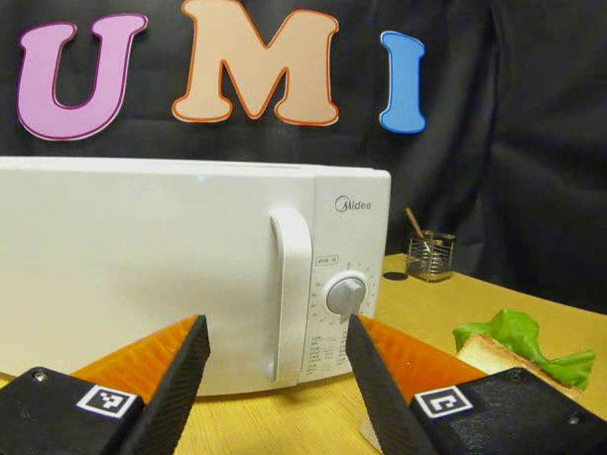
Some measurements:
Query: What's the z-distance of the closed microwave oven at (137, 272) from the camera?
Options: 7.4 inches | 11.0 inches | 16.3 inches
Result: 7.4 inches
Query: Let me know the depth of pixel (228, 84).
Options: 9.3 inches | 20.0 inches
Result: 20.0 inches
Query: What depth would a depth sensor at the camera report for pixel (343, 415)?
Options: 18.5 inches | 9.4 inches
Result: 9.4 inches
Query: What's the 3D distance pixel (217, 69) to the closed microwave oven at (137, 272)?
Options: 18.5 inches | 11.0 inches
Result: 18.5 inches
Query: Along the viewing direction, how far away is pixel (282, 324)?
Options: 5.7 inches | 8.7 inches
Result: 8.7 inches
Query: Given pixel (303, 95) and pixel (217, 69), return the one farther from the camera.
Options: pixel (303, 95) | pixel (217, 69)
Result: pixel (303, 95)
